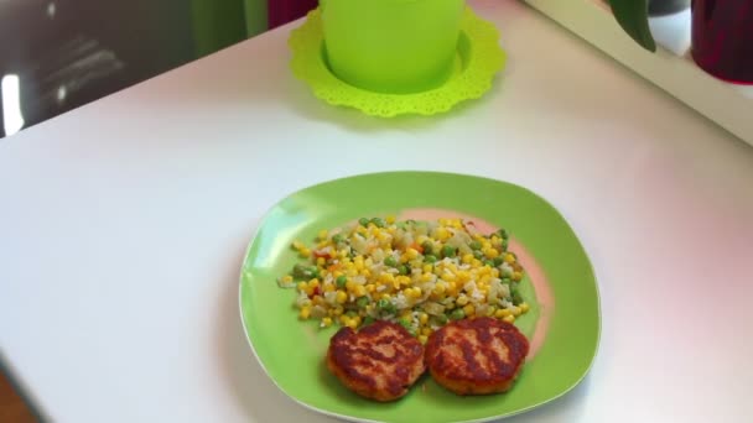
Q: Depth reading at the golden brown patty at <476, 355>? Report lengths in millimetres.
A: 997 millimeters
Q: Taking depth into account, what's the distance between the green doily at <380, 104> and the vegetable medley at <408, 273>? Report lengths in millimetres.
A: 212 millimeters
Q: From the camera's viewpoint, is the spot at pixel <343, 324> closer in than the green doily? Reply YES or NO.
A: YES
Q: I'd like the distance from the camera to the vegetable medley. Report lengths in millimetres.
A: 1080 millimeters
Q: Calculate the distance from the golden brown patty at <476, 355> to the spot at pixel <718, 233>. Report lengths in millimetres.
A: 256 millimeters
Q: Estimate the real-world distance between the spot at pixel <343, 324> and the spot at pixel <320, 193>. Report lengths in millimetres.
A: 128 millimeters
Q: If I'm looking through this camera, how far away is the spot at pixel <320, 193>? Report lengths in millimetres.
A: 1133 millimeters
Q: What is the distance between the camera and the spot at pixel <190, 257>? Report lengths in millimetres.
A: 1100 millimeters
